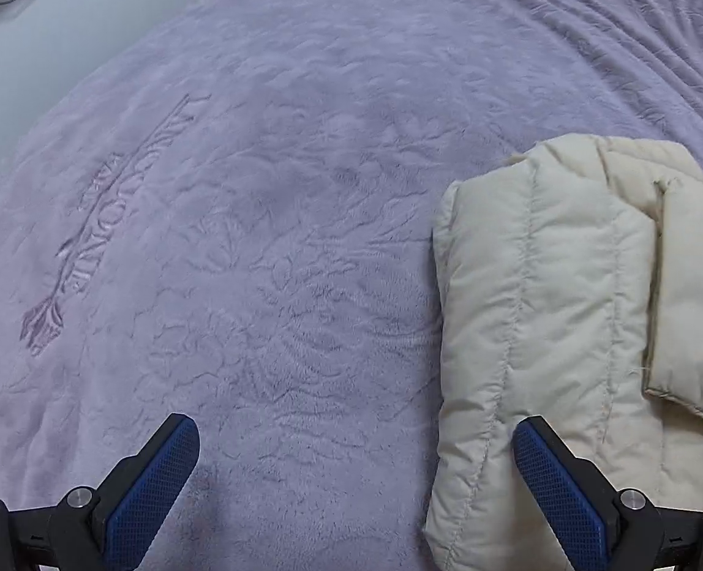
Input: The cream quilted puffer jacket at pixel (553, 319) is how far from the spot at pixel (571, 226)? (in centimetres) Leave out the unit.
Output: 4.1
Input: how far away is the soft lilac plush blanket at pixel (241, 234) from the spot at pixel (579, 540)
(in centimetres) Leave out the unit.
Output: 19.7
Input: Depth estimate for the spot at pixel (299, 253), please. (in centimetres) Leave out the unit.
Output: 18.8
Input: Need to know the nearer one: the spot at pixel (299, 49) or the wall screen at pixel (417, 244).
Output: Not visible.
